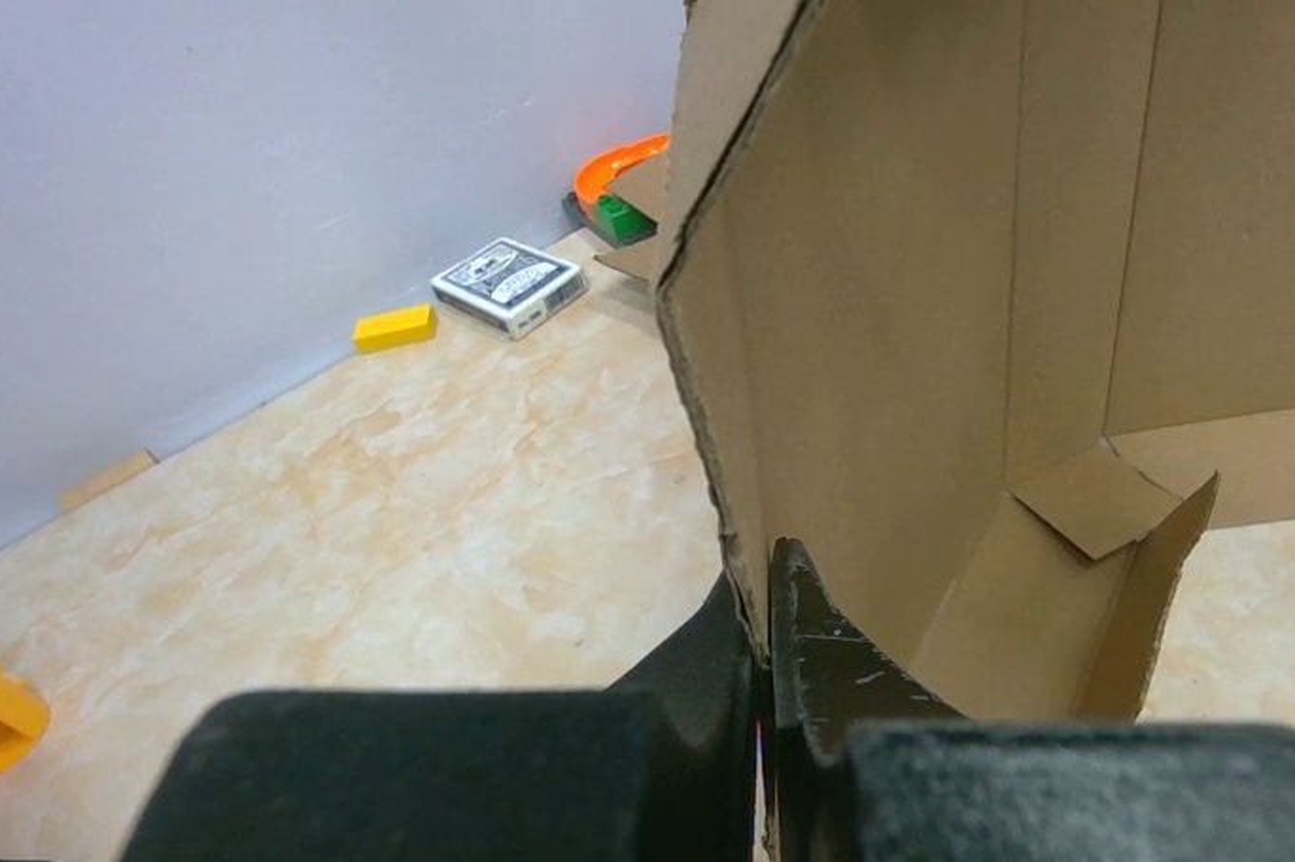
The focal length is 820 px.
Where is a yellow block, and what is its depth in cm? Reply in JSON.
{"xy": [394, 329], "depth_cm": 53.7}
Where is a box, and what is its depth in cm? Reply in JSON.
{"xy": [509, 284], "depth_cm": 54.4}
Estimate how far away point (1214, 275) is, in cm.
32.1
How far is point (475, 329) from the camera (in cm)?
54.5
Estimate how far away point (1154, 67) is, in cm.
25.4
